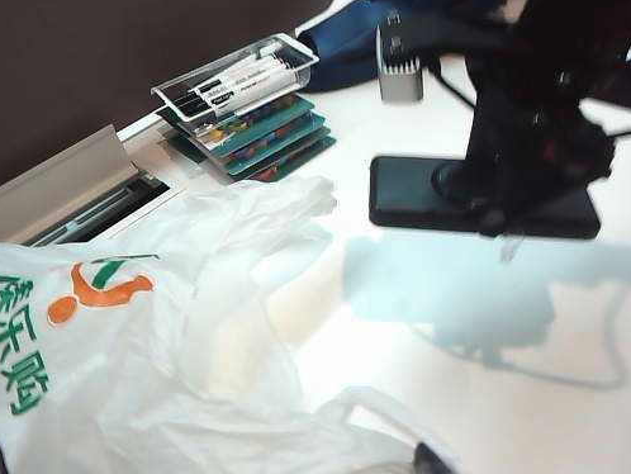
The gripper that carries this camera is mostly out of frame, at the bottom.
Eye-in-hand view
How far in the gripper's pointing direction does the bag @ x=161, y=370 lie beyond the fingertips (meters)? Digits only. 0.124
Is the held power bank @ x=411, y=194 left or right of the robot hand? right
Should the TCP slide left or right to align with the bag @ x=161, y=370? left
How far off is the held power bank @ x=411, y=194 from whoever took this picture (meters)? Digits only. 0.381
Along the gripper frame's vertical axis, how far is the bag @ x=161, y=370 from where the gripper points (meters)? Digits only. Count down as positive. 0.094
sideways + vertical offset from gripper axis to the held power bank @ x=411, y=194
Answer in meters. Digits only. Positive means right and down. [0.106, 0.083]
